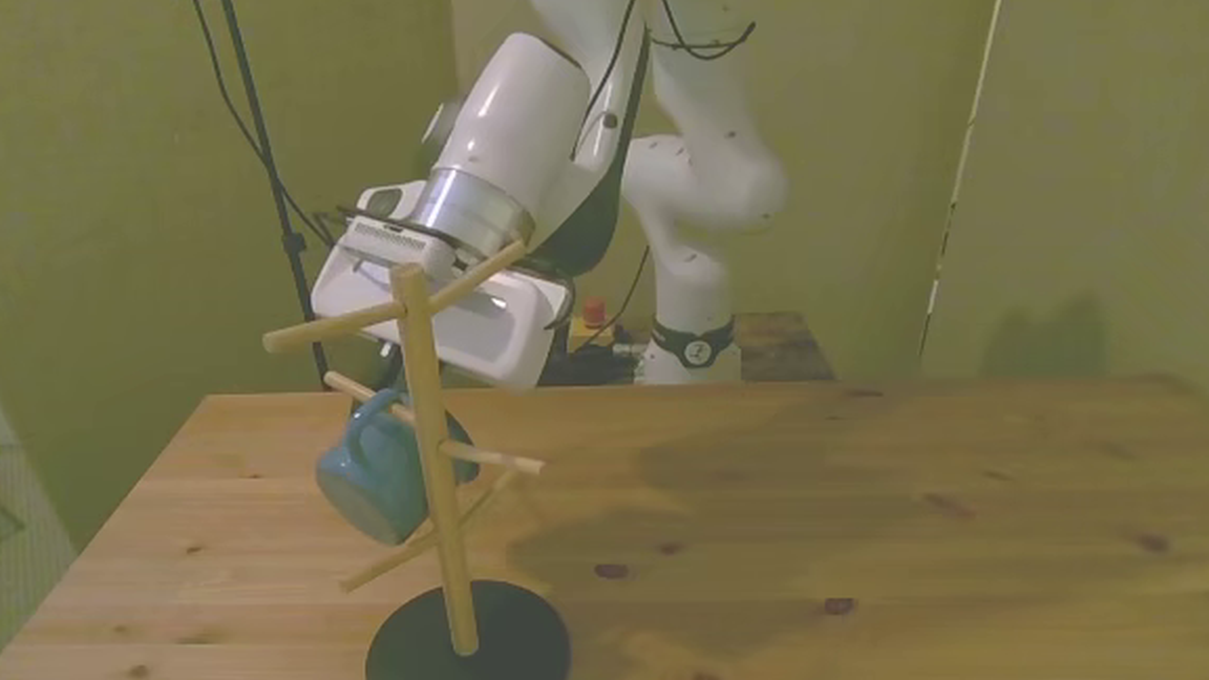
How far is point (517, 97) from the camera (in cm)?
59.3
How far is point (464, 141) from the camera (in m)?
0.599
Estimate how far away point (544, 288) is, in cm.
57.6
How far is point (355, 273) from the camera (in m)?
0.630
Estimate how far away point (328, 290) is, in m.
0.635
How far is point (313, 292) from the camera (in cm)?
63.9
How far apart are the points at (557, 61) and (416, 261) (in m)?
0.177
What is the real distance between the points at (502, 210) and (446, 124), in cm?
10.9
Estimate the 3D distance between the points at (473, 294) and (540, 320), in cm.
5.6
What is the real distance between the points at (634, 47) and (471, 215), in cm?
27.6
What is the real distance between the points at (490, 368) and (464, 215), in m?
0.111
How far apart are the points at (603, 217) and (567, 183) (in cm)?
4.0
